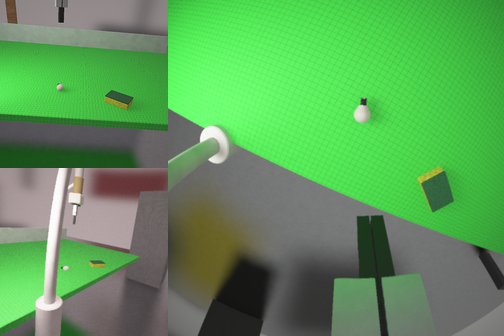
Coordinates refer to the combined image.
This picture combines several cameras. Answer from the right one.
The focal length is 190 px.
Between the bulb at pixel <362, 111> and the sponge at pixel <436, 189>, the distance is 0.233 m.
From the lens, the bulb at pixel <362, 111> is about 0.326 m away.
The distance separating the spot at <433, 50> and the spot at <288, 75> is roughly 0.285 m.
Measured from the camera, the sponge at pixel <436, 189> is 0.379 m away.
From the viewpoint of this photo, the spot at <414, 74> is 0.315 m away.
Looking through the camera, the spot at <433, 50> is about 0.290 m away.
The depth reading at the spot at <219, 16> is 0.274 m.
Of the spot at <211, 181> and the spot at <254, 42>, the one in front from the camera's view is the spot at <254, 42>.
